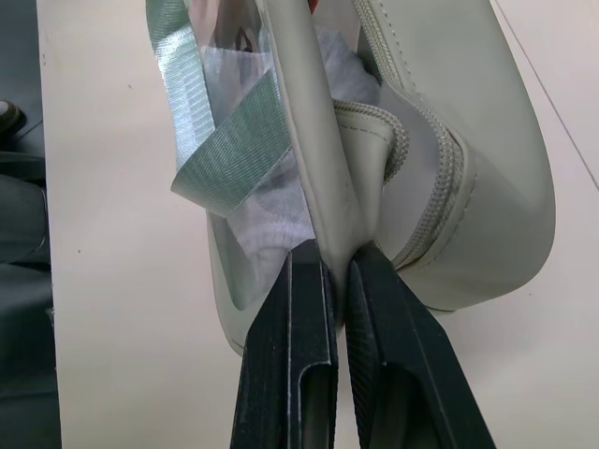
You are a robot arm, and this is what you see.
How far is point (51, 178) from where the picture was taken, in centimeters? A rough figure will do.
It's roughly 23 centimeters from the lens.
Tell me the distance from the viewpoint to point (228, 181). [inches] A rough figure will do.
Maybe 5 inches.
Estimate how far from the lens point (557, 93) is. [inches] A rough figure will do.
I'd estimate 12 inches.
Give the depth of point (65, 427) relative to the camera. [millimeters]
Maybe 191 millimeters.
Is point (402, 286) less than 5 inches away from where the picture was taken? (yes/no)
yes
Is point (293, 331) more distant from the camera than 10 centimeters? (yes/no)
no
